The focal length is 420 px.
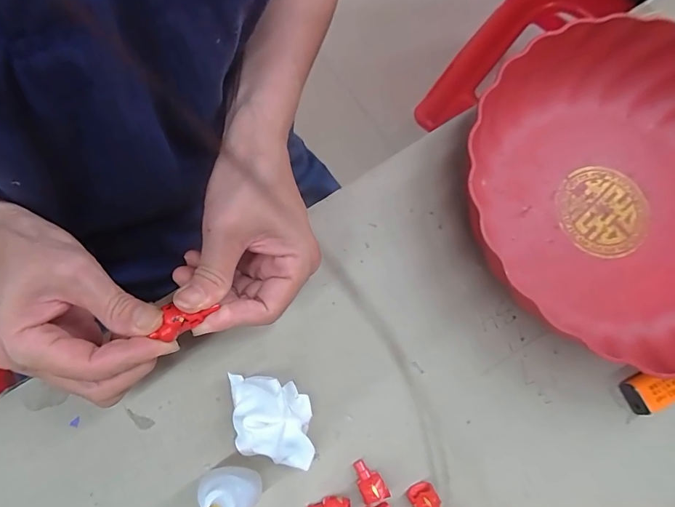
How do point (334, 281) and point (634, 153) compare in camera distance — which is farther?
point (634, 153)

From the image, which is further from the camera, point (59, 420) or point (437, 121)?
point (437, 121)

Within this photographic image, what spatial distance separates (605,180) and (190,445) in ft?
1.174

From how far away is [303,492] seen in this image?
0.815 feet

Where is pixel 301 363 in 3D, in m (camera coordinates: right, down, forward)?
(-0.025, 0.074, 0.271)

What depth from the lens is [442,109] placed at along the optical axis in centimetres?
116.4

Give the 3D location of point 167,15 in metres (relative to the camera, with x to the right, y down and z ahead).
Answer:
(-0.076, -0.104, 0.188)

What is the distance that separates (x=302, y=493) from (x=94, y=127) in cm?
24.1

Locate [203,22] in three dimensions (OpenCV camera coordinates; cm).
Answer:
(-6.4, -10.8, 20.2)

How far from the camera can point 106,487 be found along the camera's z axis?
224mm

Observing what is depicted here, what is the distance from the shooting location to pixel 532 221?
33.7cm

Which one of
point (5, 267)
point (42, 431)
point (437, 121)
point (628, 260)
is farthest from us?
point (437, 121)

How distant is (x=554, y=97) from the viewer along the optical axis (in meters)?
0.366

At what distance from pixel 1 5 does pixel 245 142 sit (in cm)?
11.3

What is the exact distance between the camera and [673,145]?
0.368m

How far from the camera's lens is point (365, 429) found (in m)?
0.267

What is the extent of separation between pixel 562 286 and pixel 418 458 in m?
0.164

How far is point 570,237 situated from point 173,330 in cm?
29.1

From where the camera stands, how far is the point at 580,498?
0.281 m

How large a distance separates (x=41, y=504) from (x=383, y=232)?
11.14 inches

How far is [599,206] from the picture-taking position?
350 millimetres

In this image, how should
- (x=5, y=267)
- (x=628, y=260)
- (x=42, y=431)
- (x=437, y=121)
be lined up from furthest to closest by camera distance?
(x=437, y=121), (x=628, y=260), (x=42, y=431), (x=5, y=267)

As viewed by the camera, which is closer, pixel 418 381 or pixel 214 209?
pixel 214 209
